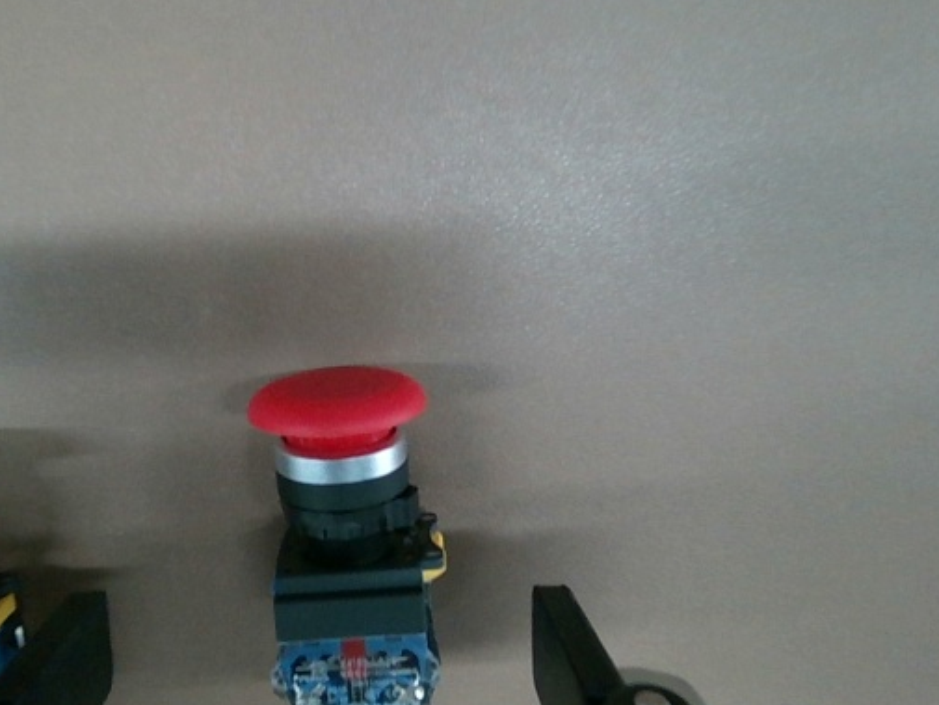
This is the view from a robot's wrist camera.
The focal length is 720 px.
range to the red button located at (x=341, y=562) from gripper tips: 0.01m
